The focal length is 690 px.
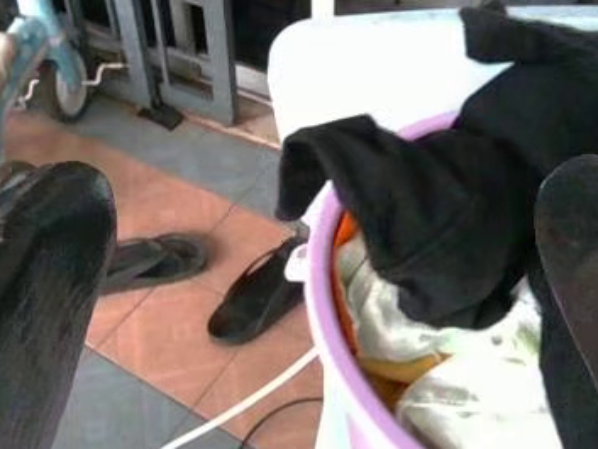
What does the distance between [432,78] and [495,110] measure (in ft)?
0.69

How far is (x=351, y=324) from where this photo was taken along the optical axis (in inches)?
14.41

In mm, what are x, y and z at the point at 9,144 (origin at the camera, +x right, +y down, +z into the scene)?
(-562, -155, 1316)

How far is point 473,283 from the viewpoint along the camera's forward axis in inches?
11.28

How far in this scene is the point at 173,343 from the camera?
102.1cm

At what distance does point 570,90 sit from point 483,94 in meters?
0.04

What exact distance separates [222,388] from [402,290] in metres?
0.71

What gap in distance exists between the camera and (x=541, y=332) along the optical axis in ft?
1.00

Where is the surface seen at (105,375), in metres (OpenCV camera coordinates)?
(-0.274, 0.210, 0.992)

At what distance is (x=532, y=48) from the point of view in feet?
1.00

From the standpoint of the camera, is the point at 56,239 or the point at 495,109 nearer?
the point at 56,239

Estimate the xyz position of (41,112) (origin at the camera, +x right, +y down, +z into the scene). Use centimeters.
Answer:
(-52.2, -22.7, 136.8)

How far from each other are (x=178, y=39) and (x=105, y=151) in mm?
253

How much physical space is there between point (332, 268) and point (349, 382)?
2.80 inches

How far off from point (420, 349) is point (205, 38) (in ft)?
3.41

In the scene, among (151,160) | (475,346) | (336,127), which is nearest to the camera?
(336,127)

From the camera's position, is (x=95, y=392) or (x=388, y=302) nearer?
(x=388, y=302)

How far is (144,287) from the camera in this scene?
1081mm

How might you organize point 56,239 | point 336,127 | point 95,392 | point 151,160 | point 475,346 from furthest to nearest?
1. point 151,160
2. point 95,392
3. point 475,346
4. point 336,127
5. point 56,239

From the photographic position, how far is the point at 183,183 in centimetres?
123.1

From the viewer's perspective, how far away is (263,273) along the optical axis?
1050mm

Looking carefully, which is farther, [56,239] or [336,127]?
[336,127]

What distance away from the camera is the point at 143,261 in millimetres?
1076
